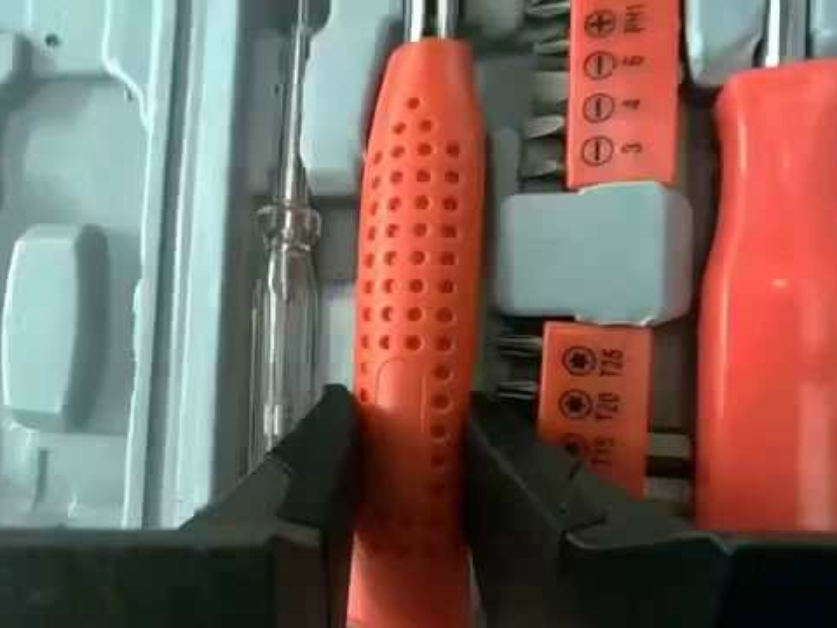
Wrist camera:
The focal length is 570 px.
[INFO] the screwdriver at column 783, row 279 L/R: Right
